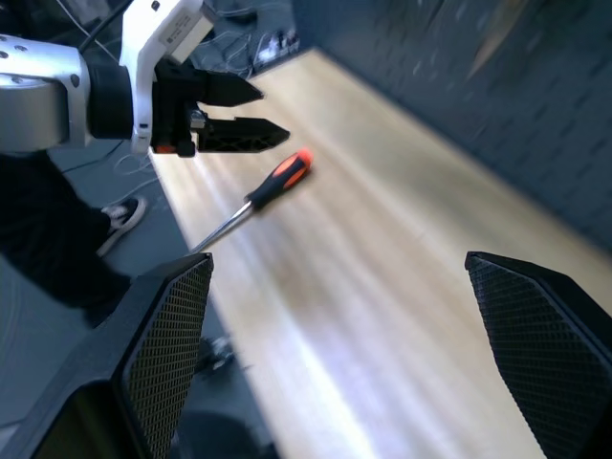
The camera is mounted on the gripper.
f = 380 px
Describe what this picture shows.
A screwdriver with a black and orange handle lies on a light wooden tabletop near a robot gripper, with more dark gripper fingers at the photo's edges and a person's leg and shoe in the background.
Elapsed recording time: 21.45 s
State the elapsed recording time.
21.45 s
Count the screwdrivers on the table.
There is one screwdriver on the table.
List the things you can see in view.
A screwdriver, a wooden tabletop, a black and white robot gripper, two dark textured gripper fingers, a dark perforated panel, cables, and a person's leg and shoe are in view.
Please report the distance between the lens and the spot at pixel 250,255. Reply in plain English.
Looks like 37.3 centimetres.
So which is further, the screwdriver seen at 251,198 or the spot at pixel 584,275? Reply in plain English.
That's the screwdriver seen at 251,198.
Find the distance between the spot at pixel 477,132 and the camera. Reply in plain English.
36.2 centimetres, roughly.
